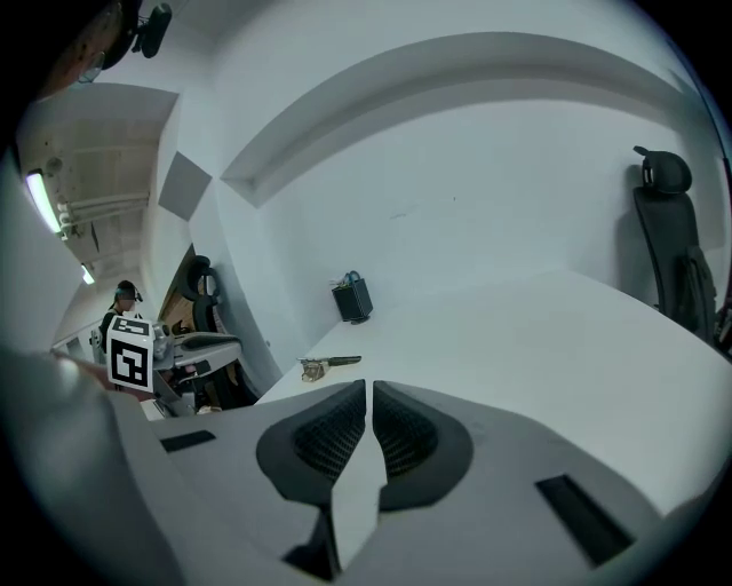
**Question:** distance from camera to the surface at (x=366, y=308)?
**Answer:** 60.5 cm

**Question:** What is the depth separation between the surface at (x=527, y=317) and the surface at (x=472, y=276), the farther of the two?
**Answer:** 22.4 cm

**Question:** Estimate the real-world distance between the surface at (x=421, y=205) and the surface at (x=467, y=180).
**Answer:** 16.8 cm

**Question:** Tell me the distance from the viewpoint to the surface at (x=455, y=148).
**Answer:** 41.2 cm

